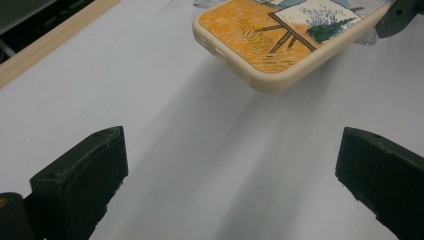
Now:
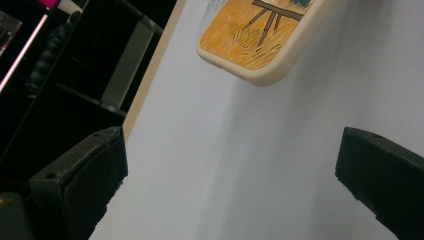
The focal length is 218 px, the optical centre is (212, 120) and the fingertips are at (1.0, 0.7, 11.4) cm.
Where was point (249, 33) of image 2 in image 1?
[261, 37]
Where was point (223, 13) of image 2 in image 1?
[233, 6]
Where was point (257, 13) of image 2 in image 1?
[272, 25]
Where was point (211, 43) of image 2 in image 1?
[214, 26]
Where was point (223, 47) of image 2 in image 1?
[229, 36]
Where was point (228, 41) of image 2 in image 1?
[236, 33]
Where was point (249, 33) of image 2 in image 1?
[261, 37]
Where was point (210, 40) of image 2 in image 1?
[214, 22]
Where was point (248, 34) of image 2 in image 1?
[260, 38]
